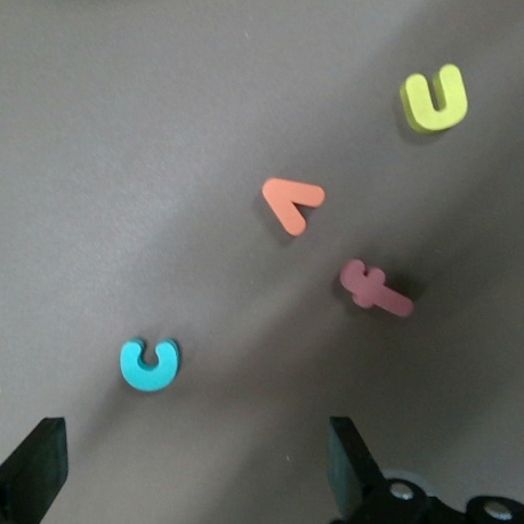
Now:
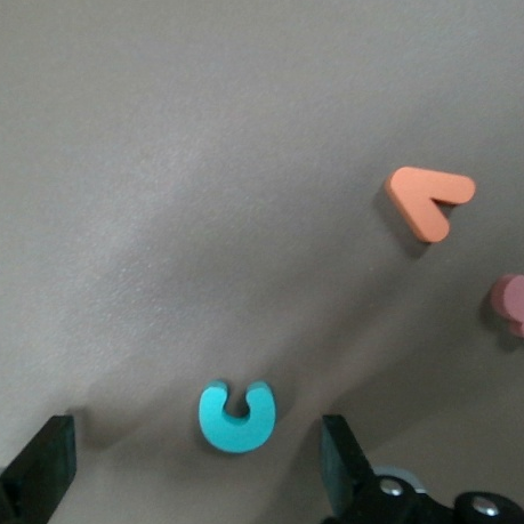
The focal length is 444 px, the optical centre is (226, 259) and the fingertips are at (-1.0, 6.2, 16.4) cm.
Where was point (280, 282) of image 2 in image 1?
[184, 264]
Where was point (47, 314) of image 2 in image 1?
[4, 288]
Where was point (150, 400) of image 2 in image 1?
[85, 353]
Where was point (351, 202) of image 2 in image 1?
[236, 203]
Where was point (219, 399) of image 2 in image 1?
[135, 351]
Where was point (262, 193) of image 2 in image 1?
[170, 196]
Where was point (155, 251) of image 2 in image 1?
[88, 239]
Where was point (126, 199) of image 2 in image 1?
[64, 199]
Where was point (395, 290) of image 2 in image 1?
[269, 271]
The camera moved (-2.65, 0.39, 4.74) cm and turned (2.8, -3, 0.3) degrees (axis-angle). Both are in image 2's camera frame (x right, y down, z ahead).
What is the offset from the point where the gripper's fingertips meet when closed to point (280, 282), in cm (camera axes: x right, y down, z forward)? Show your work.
Match in image 1: (184, 264)
Lens distortion: small
With the camera's turn undone = (184, 264) rotated by (-2.8, 3, -0.3) degrees = (207, 286)
Parallax in x = 207 - 280 = -73 px
Pixels from centre = 207 - 226 = -19 px
Depth = (focal length * move right - pixels from centre * move ahead) / parallax = (444 * (-2.65) - (-19) * 4.74) / (-73) = (-1176.6 - (-90.06)) / (-73) = -1086.54 / (-73) = 14.9 cm
Right of the camera = (x - centre x) * depth / focal length = (280 - 226) * 14.9 / 444 = 1.8 cm
Down from the camera = (y - centre y) * depth / focal length = (282 - 259) * 14.9 / 444 = 0.8 cm
From the fingertips = (right, down, depth) - fingertips = (1.8, 0.8, 14.9) - (-1.0, 6.2, 16.4) = (2.8, -5.4, -1.5) cm
Would the fingertips close on that exact spot? no
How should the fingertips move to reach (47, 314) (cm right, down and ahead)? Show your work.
Match in image 1: (4, 288)
Lens distortion: small, but the parallax is too slight for a reliable depth
Depth by eye: about 15.2 cm
Right of the camera = (x - centre x) * depth / focal length = (47 - 226) * 15.2 / 444 = -6.1 cm
Down from the camera = (y - centre y) * depth / focal length = (314 - 259) * 15.2 / 444 = 1.9 cm
From the fingertips = (right, down, depth) - fingertips = (-6.1, 1.9, 15.2) - (-1.0, 6.2, 16.4) = (-5.1, -4.3, -1.2) cm
Would the fingertips close on that exact spot? no
